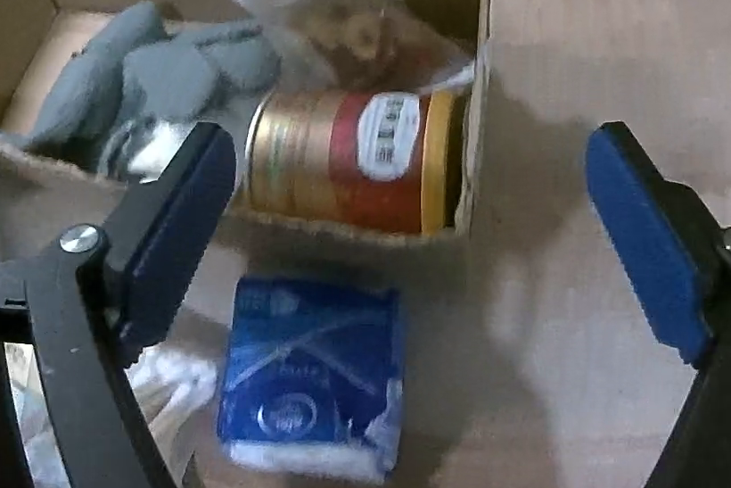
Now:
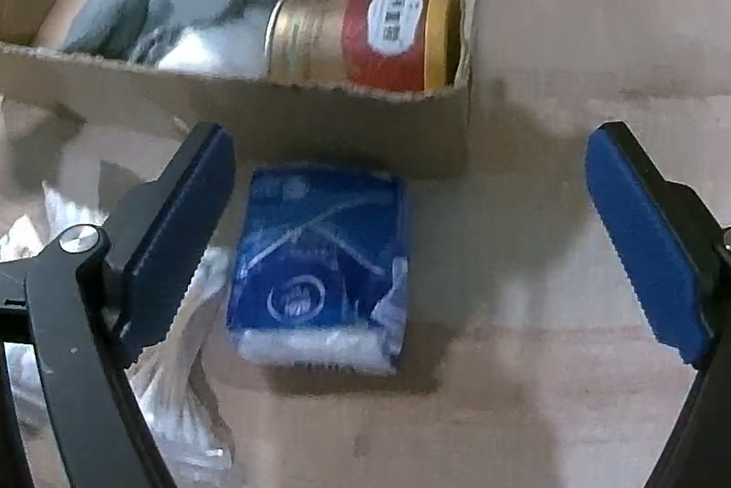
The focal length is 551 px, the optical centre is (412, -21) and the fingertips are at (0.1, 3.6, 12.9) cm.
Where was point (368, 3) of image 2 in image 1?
[359, 114]
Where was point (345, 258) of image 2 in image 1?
[336, 378]
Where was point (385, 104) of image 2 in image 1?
[377, 245]
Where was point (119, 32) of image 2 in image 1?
[91, 122]
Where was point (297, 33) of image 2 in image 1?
[280, 147]
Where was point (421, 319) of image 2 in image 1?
[416, 432]
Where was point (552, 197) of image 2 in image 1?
[557, 307]
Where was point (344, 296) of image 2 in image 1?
[336, 415]
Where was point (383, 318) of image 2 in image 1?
[377, 437]
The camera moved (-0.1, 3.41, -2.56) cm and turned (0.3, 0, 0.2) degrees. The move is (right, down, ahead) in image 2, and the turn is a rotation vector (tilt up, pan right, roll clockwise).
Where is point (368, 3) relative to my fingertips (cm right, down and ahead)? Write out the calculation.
In image 1: (359, 114)
Lens distortion: small
Corrected for the turn = (359, 114) rotated by (-0.3, 0, -0.2) degrees = (359, 117)
Disparity in y = 117 − 3 = 114 px
Pixels from centre = 117 − (-21) = 138 px
Depth = (focal length × move down − pixels from centre × move ahead) / disparity = (551 × 3.41 − 138 × (-2.56)) / 114 = (1878.91 − (-353.28)) / 114 = 2232.19 / 114 = 19.6 cm
Right of the camera = (x − centre x) × depth / focal length = (368 − 412) × 19.6 / 551 = -1.6 cm
Down from the camera = (y − centre y) × depth / focal length = (3 − (-21)) × 19.6 / 551 = 0.9 cm
From the fingertips = (right, down, depth) − fingertips = (-1.6, 0.9, 19.6) − (0.1, 3.6, 12.9) = (-1.7, -2.7, 6.7) cm
Would the fingertips close on that exact spot? no
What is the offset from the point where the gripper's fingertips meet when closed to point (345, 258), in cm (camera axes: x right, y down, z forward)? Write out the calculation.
In image 1: (336, 378)
Lens distortion: too large to triangulate
Depth by eye ≈ 16.4 cm
Right of the camera ≈ -2.2 cm
Down from the camera ≈ 9.2 cm
From the fingertips = (right, down, depth) − fingertips = (-2.2, 9.2, 16.4) − (0.1, 3.6, 12.9) = (-2.3, 5.6, 3.5) cm
Would the fingertips close on that exact spot? no
